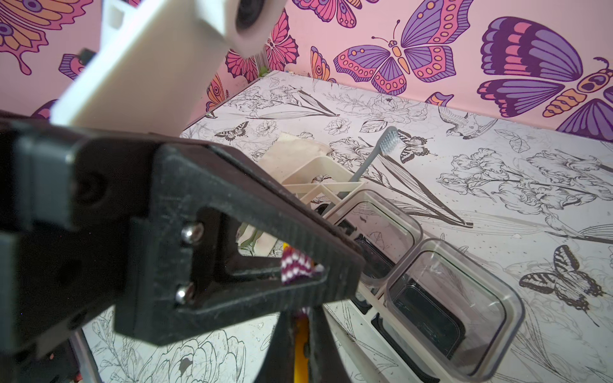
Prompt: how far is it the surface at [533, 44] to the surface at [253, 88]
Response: 64.1 centimetres

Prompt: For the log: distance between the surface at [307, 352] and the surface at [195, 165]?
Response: 7.4 centimetres

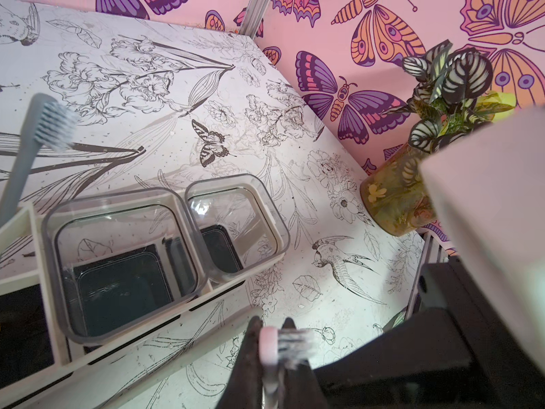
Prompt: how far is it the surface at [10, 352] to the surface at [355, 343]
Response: 34.6 centimetres

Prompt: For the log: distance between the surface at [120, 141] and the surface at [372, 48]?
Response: 54.3 centimetres

